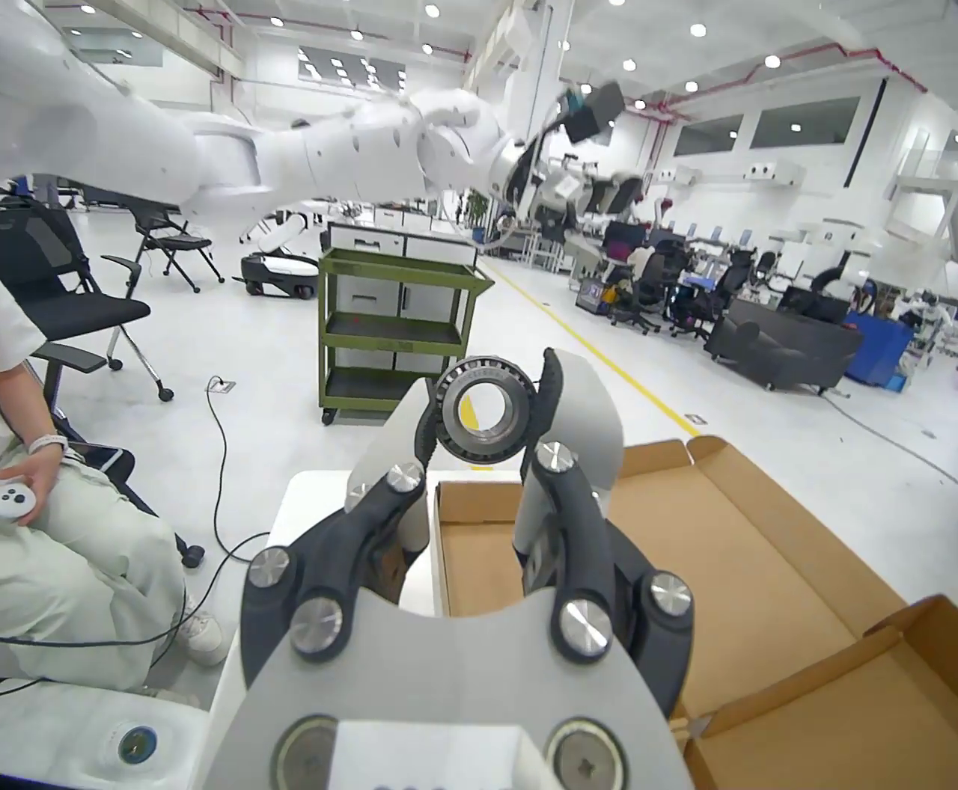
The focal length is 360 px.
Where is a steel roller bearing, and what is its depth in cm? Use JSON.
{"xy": [490, 445], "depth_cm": 12.2}
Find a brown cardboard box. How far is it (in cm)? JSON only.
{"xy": [780, 591], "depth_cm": 37.2}
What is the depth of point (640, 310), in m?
3.867
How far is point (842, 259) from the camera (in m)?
2.526
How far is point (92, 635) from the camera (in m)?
0.500
